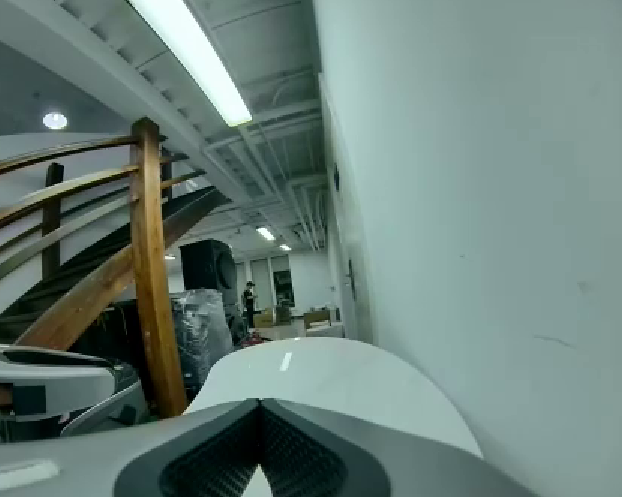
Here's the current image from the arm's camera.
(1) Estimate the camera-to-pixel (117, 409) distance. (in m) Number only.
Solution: 0.58
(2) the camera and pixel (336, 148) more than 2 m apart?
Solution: No.
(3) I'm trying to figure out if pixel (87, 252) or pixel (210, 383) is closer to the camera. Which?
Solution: pixel (210, 383)
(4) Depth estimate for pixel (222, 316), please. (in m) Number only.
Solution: 1.83
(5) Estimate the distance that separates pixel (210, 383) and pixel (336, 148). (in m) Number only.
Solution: 1.46
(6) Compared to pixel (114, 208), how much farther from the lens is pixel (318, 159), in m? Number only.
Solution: 1.53
